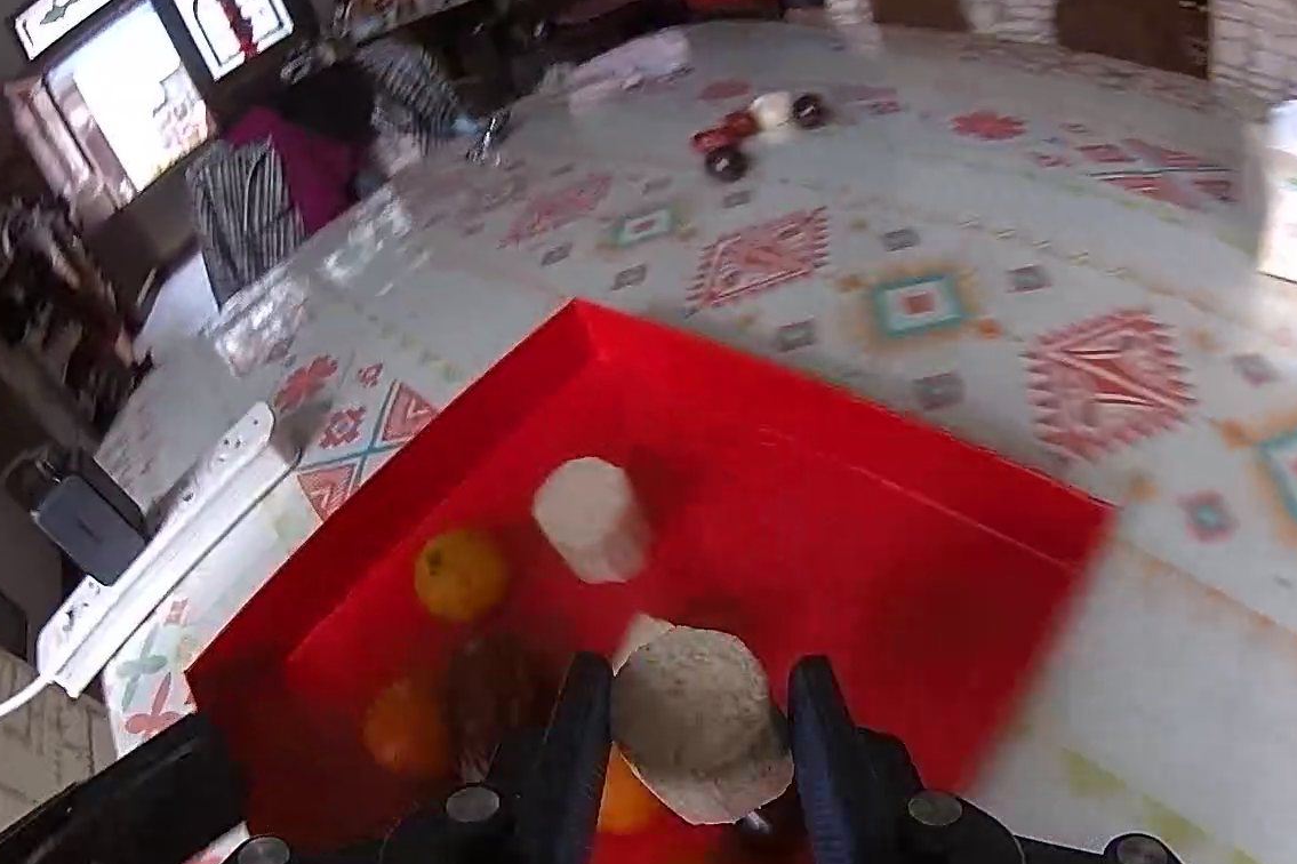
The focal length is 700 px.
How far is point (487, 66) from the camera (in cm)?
321.1
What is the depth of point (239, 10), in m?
3.24
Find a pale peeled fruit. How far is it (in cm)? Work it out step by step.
Location: (586, 508)
Edge pixels: (560, 467), (633, 576)
Span in the image = sqrt((633 - 560)^2 + (576 - 467)^2) = 131 px
Physical span: about 4.4 cm
Distance from the camera = focal length * physical span / span in the image = 700 * 4.4 / 131 = 23.5 cm
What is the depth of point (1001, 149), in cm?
37.4
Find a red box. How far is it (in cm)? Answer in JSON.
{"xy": [815, 522], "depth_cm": 23.1}
